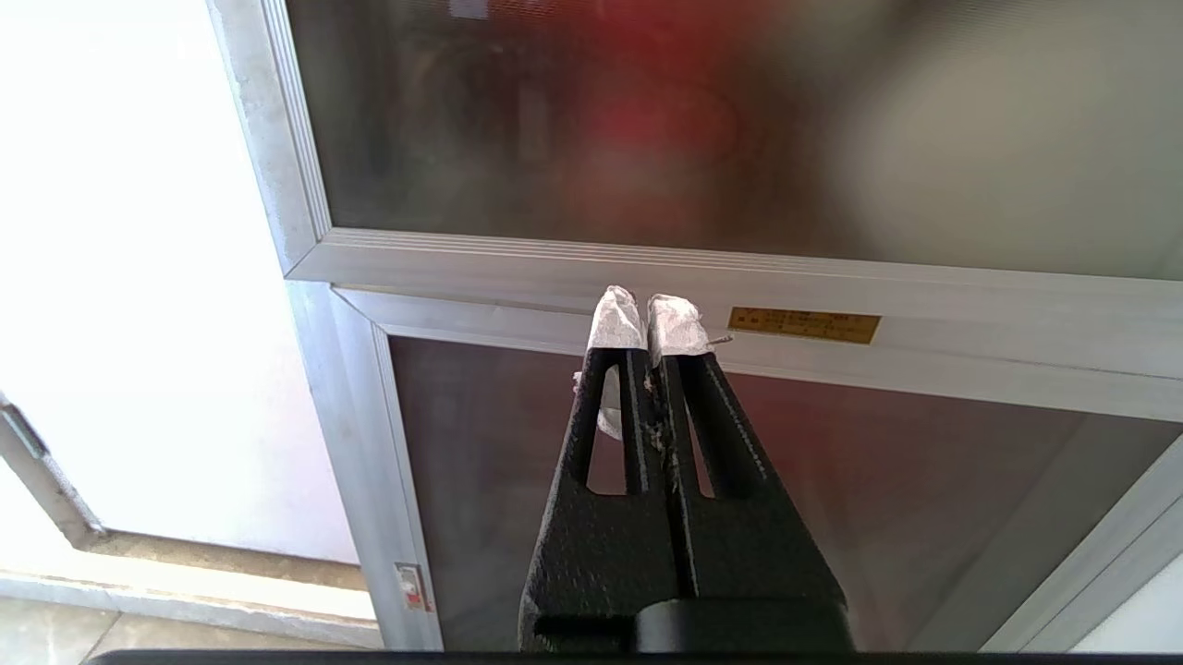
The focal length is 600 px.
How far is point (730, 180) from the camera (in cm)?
33.5
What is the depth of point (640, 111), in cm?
31.8
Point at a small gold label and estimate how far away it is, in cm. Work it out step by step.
Position in the image: (803, 325)
Opposite edges: (729, 320), (876, 330)
Size in pixels = √((876 - 729)² + (330 - 320)²) = 147 px
Actual size ≈ 9.0 cm
Distance from the camera = focal length × actual size / size in pixels = 600 × 9.0 / 147 = 36.7 cm
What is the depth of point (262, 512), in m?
0.95
